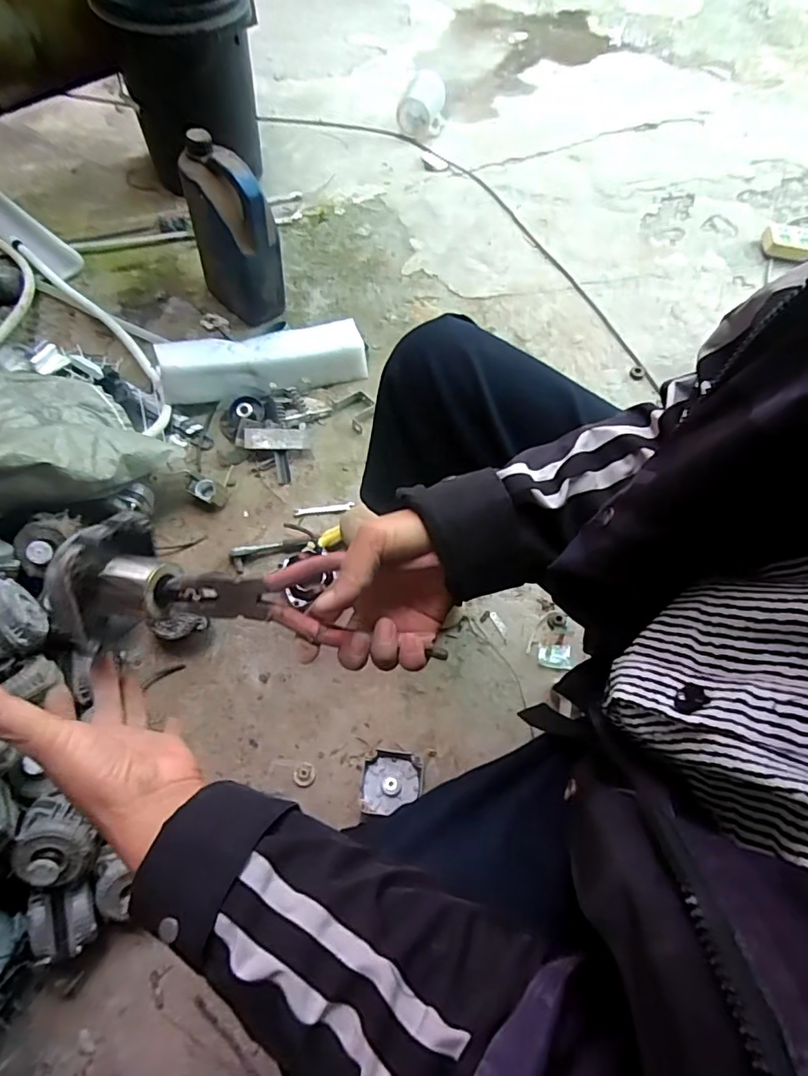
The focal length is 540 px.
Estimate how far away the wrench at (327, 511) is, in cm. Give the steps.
Edges: (292, 514), (353, 507)
True size across the line of sight ≈ 10.6 cm
Apparent size = √((353 − 292)² + (514 − 507)²) = 61 px
Distance from the camera = focal length × true size / apparent size = 540 × 10.6 / 61 = 93.8 cm
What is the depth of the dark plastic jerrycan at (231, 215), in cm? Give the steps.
Edges: (205, 130), (256, 327)
True size across the line of sight ≈ 38.7 cm
Apparent size = √((256 − 205)² + (327 − 130)²) = 203 px
Distance from the camera = focal length × true size / apparent size = 540 × 38.7 / 203 = 102.9 cm
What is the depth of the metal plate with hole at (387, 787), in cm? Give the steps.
Edges: (384, 750), (384, 817)
True size across the line of sight ≈ 9.2 cm
Apparent size = 817 − 750 = 67 px
Distance from the camera = focal length × true size / apparent size = 540 × 9.2 / 67 = 74.1 cm
